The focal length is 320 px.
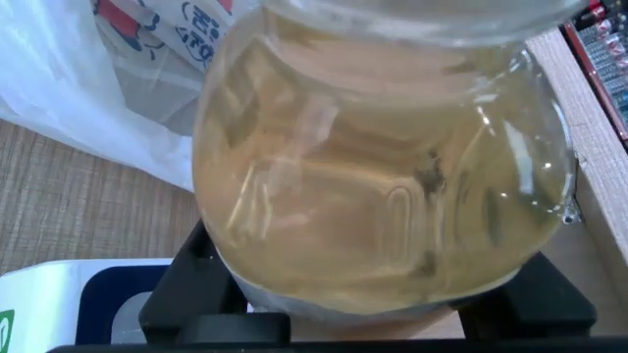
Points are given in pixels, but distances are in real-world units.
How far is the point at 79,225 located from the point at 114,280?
2.72 inches

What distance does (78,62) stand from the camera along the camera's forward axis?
0.144 meters

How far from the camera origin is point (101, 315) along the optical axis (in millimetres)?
124

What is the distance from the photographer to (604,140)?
0.227 m

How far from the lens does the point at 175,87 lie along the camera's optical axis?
0.851 ft

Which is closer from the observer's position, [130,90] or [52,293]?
[52,293]

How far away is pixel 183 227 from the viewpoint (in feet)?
0.747

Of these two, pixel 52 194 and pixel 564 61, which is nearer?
pixel 52 194

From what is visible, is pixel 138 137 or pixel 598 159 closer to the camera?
pixel 138 137

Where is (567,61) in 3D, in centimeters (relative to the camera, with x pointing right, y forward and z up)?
(20.3, 25.4, 8.9)

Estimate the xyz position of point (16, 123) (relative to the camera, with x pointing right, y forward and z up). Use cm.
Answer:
(-14.8, 16.1, 2.5)

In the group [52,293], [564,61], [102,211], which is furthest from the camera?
[564,61]

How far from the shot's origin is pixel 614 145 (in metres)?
0.224

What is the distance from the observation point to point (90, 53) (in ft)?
0.486

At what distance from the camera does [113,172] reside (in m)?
0.202

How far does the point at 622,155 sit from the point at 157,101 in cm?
33.4

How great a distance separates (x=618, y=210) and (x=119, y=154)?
1.021 ft

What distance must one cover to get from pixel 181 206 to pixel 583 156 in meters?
0.293

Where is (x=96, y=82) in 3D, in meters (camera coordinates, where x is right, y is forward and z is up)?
(-0.100, 0.150, 0.043)

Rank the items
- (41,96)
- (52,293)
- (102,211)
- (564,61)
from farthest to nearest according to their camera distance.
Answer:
(564,61) > (102,211) > (41,96) > (52,293)

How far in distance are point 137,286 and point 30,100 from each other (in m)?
0.100

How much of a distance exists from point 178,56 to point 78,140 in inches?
5.20

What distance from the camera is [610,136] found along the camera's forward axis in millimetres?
226
